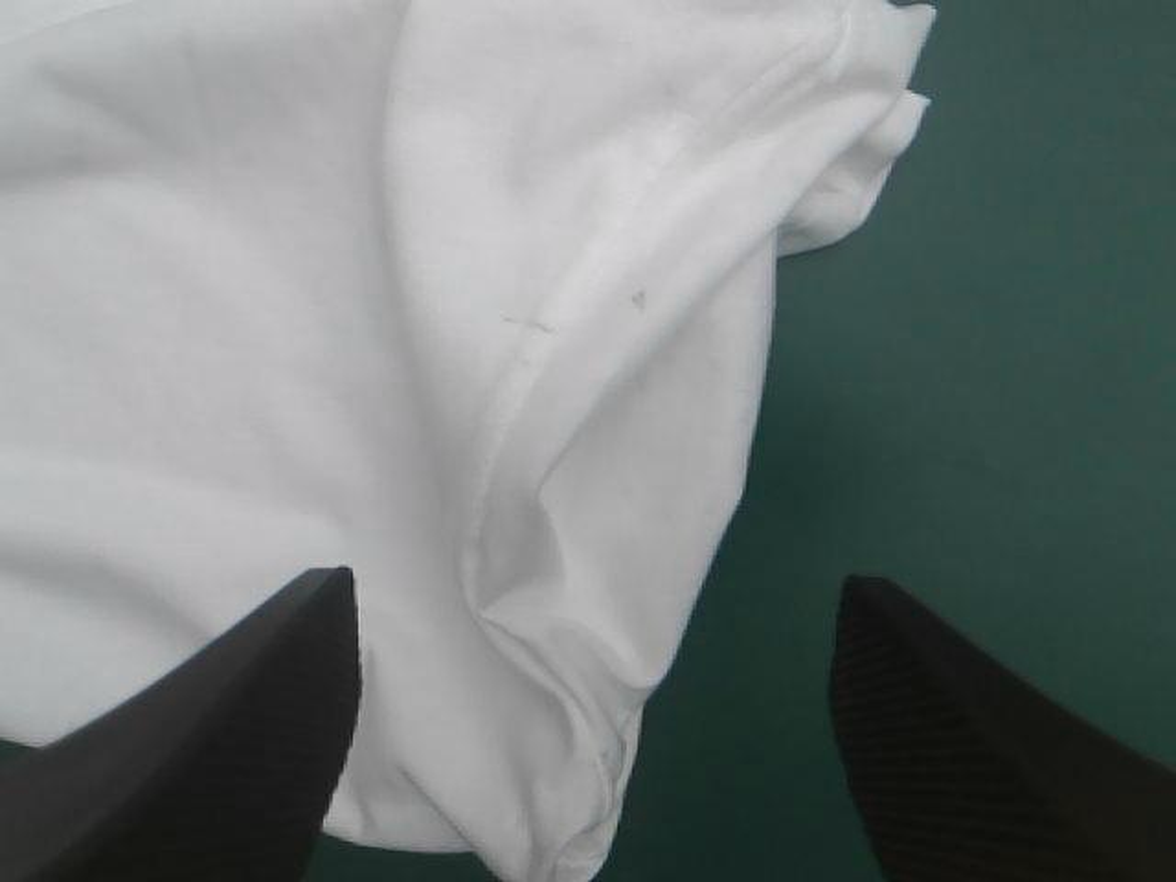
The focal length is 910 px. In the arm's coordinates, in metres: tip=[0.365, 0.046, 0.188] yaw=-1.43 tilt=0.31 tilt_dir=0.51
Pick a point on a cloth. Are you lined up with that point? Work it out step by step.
Cloth: pixel (434, 179)
Going straight down, the gripper lands at: (635, 505)
Error right in the picture: about -0.045 m
Error up in the picture: about 0.073 m
Picture right, in the arm's axes = (cos(yaw), sin(yaw)) = (cos(-1.43), sin(-1.43)) = (0.140, -0.990)
Picture up, in the arm's axes = (-sin(yaw), cos(yaw)) = (0.990, 0.140)
Move = error right * picture right + error up * picture up = -0.045 * (0.140, -0.990) + 0.073 * (0.990, 0.140) = (0.066, 0.055) m
Goal = tip + move = (0.365, 0.046) + (0.066, 0.055) = (0.431, 0.101) m
Distance to move = sqrt(0.066^2 + 0.055^2) = 0.086 m
Lined up (within 0.02 m)? 0.086 >= 0.02, so no
